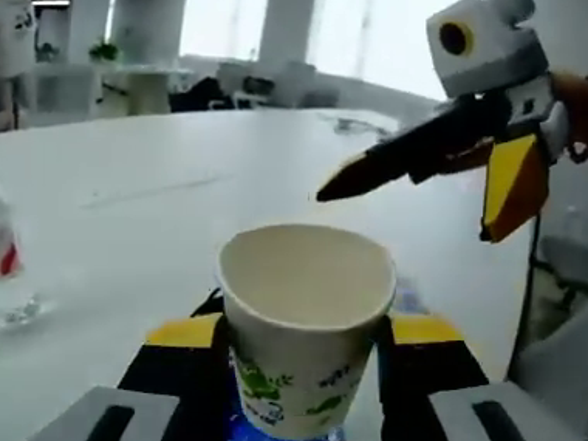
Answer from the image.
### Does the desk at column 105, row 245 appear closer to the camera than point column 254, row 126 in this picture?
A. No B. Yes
B

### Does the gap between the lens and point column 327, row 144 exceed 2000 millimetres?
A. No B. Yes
A

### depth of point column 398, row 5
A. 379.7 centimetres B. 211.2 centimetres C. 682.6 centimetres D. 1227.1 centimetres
B

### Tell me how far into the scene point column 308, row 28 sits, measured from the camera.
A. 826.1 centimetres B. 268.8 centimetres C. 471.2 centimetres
B

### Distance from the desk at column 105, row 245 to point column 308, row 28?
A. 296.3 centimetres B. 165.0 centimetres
A

